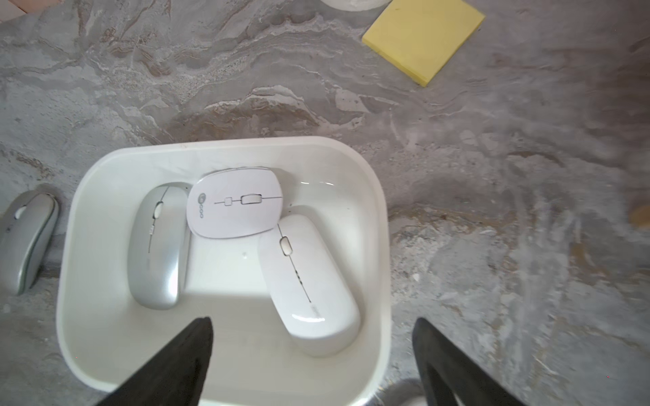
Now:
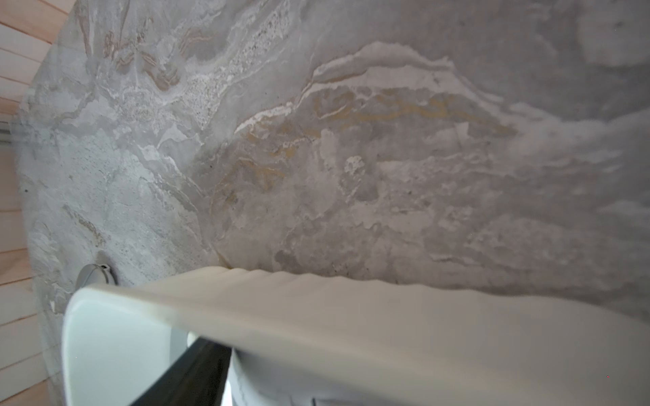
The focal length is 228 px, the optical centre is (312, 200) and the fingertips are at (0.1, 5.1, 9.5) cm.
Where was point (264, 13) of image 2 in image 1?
[232, 58]
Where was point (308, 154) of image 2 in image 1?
[245, 124]
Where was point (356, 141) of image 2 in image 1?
[267, 121]
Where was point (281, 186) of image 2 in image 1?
[228, 137]
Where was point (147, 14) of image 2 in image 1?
[152, 30]
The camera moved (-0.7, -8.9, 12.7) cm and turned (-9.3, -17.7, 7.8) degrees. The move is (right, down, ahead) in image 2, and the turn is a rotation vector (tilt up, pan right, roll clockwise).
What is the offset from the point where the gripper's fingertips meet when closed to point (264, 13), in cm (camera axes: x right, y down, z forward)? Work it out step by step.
Match in image 1: (232, 58)
Lens distortion: small, but non-square pixels can throw off triangulation
Estimated depth ~ 12.6 cm
Right of the camera ~ -2.6 cm
Down from the camera ~ -9.7 cm
Offset = (right, down, depth) - fingertips = (-2.6, -9.7, 12.6) - (0.1, 5.1, 9.5) = (-2.7, -14.8, 3.1) cm
If I closed now, would that point be between the fingertips? no
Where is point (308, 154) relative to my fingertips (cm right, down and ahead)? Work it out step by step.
Match in image 1: (245, 124)
Lens distortion: small, but non-square pixels can throw off triangulation
Estimated depth ~ 11.7 cm
Right of the camera ~ -0.2 cm
Down from the camera ~ -2.2 cm
Offset = (right, down, depth) - fingertips = (-0.2, -2.2, 11.7) - (0.1, 5.1, 9.5) = (-0.3, -7.3, 2.2) cm
If I closed now, would that point be between the fingertips? no
